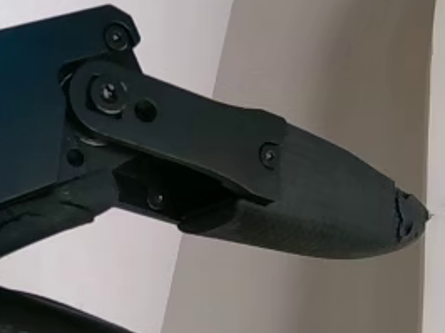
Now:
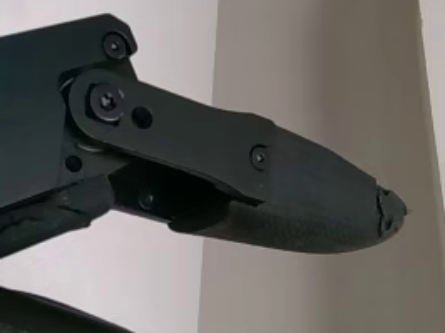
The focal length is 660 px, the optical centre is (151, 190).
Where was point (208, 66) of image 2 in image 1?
[215, 58]
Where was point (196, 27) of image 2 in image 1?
[206, 23]
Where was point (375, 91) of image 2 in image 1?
[376, 112]
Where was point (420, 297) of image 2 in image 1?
[387, 321]
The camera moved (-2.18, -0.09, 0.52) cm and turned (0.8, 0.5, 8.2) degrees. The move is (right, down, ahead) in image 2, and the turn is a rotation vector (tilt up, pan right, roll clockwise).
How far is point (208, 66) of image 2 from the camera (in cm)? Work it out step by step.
Match in image 1: (215, 58)
Lens distortion: small
Corrected for the turn = (215, 58) rotated by (-0.8, -0.5, -8.2) degrees = (190, 60)
Parallax in x = 190 - 208 = -18 px
Pixels from centre = 190 - 151 = 39 px
Depth = (focal length * move right - pixels from centre * move ahead) / parallax = (660 * (-2.18) - 39 * 0.52) / (-18) = (-1438.8 - 20.28) / (-18) = -1459.08 / (-18) = 81.1 cm
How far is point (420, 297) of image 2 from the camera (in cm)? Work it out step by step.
Match in image 1: (387, 321)
Lens distortion: small
Corrected for the turn = (387, 321) rotated by (-0.8, -0.5, -8.2) degrees = (398, 296)
Parallax in x = 398 - 420 = -22 px
Pixels from centre = 398 - 151 = 247 px
Depth = (focal length * move right - pixels from centre * move ahead) / parallax = (660 * (-2.18) - 247 * 0.52) / (-22) = (-1438.8 - 128.44) / (-22) = -1567.24 / (-22) = 71.2 cm
